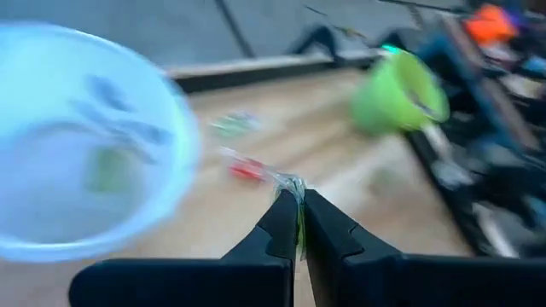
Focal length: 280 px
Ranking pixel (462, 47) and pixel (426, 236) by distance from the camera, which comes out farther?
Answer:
pixel (462, 47)
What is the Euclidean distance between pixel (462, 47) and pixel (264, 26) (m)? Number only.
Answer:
1.237
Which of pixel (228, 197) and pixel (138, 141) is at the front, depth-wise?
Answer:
pixel (138, 141)
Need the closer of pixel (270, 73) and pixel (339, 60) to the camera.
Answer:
pixel (270, 73)
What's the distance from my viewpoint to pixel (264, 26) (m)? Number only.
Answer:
1.966
